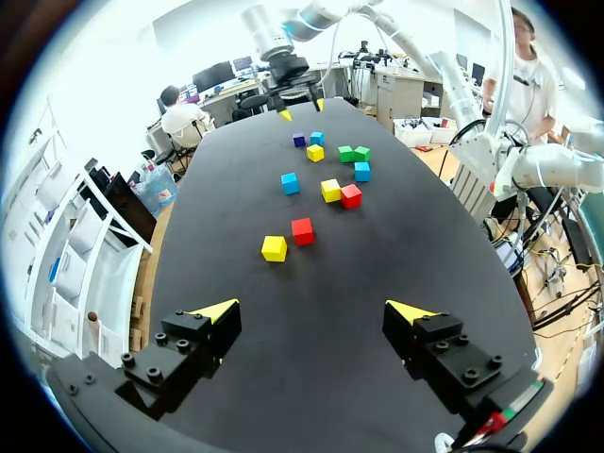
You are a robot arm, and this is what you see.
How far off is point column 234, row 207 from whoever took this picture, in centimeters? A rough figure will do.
about 42 centimeters
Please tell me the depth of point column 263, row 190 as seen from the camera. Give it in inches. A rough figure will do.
about 17 inches
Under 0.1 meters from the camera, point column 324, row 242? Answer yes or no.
no
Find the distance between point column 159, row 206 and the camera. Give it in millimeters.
about 1736 millimeters
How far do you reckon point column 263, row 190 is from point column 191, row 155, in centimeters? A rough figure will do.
about 239 centimeters
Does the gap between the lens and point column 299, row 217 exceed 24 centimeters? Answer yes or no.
yes
